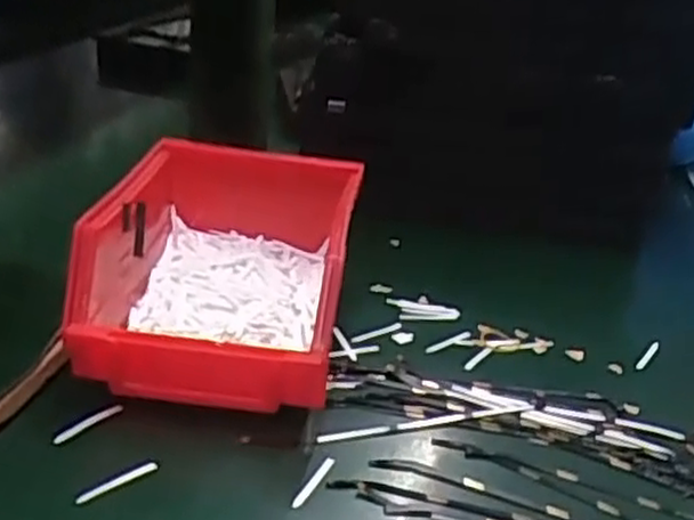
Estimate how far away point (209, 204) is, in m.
0.349
